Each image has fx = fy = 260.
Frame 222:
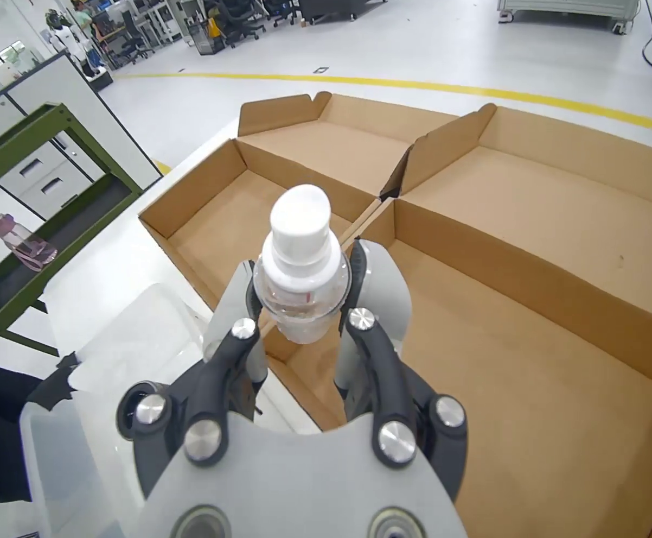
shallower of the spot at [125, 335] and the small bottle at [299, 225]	the small bottle at [299, 225]
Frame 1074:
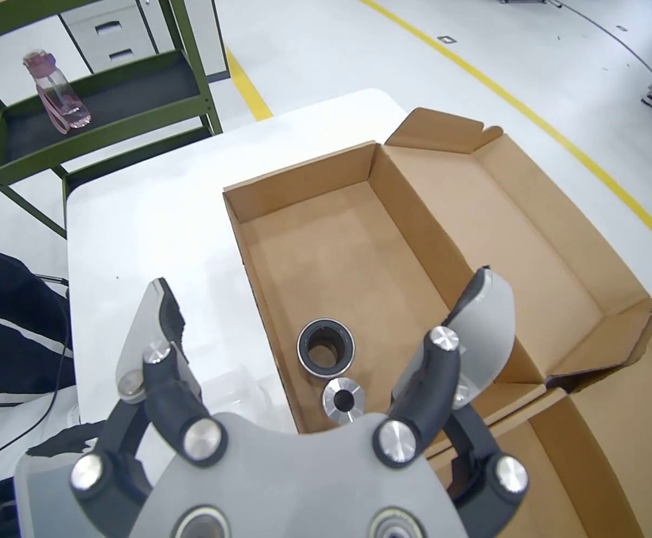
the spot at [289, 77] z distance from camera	1476 mm
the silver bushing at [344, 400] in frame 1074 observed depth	234 mm
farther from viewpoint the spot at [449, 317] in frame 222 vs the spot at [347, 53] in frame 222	the spot at [347, 53] in frame 222
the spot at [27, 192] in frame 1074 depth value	1083 mm
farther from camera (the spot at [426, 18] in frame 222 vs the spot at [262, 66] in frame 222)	the spot at [262, 66] in frame 222
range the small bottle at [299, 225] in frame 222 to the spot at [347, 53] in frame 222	2686 mm
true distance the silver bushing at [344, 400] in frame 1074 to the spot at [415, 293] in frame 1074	151 mm
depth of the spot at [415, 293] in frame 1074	317 mm
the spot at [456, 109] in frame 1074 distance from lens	1365 mm
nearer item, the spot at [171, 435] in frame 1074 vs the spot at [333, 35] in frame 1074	the spot at [171, 435] in frame 1074
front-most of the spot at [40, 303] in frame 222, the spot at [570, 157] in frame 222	the spot at [570, 157] in frame 222
